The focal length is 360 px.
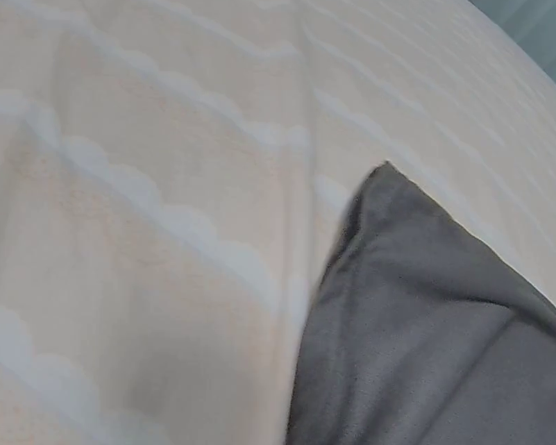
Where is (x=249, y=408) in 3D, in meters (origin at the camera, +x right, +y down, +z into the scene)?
(-0.009, 0.063, 0.112)

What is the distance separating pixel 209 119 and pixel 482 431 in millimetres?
209

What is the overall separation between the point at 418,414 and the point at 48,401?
0.141m

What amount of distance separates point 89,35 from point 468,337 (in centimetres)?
27.1

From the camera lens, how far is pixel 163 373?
10.9 cm

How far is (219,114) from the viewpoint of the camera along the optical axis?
194 mm

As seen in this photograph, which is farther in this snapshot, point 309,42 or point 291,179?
point 309,42

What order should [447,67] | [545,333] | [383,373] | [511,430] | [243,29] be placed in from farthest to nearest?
1. [447,67]
2. [243,29]
3. [545,333]
4. [511,430]
5. [383,373]

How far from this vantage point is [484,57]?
1.818 feet

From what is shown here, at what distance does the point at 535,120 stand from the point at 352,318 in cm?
55.1

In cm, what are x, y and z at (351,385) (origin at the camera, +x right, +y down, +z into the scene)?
(2.8, 5.9, 12.3)

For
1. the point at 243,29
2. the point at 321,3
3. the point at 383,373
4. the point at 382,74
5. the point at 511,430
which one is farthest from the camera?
the point at 321,3

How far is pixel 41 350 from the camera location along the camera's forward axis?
0.097 m

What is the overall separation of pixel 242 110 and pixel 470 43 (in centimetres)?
56.5

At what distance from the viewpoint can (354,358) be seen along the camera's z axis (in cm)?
13.2

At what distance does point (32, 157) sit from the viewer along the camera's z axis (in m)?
0.136

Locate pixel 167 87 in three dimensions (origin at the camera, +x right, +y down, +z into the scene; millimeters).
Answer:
(-58, -75, 193)

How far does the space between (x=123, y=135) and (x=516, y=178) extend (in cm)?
34.0

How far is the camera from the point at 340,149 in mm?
215

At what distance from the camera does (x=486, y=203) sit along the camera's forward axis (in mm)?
264

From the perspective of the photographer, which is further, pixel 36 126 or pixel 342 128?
pixel 342 128

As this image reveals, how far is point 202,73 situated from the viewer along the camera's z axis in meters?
0.212

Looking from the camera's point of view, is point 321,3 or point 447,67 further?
point 447,67
